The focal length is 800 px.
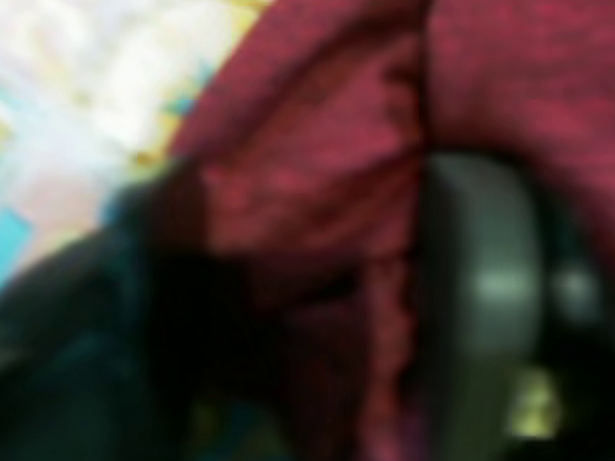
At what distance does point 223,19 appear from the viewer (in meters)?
0.120

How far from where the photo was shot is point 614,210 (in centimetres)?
11.2

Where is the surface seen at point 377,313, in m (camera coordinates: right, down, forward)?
(0.010, 0.012, 0.110)

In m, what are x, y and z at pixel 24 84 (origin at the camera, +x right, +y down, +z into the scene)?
(-0.042, -0.022, 0.122)

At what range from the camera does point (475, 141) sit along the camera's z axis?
0.111m

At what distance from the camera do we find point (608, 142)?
0.112 metres

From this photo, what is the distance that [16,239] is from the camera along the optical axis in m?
0.122

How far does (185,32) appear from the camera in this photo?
12.1 cm

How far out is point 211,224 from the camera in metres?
0.113

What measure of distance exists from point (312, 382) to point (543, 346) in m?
0.035

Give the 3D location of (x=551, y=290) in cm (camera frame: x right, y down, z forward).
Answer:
(2.7, 0.7, 8.6)

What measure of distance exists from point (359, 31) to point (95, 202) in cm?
4.7

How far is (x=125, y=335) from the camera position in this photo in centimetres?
8.7

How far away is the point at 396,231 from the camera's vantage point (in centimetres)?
11.1
